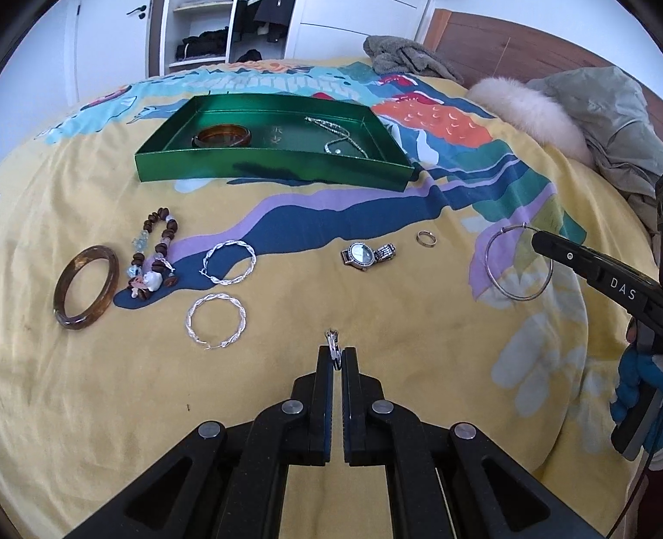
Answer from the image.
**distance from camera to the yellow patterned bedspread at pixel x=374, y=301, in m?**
0.189 m

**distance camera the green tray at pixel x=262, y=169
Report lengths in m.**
0.247 m

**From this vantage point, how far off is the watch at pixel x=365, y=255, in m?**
0.218 m

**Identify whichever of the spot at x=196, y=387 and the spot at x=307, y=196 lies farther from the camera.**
the spot at x=307, y=196

